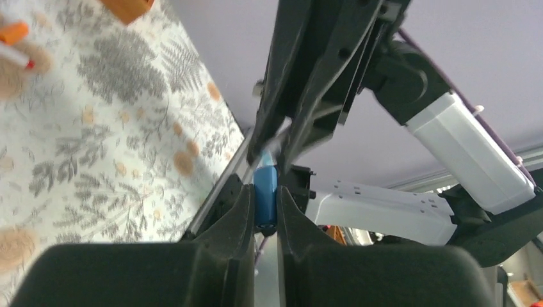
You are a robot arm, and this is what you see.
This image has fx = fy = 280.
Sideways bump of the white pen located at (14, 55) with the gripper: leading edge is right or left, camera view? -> left
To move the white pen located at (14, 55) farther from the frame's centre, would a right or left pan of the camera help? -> right
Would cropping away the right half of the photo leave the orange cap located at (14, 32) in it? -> yes
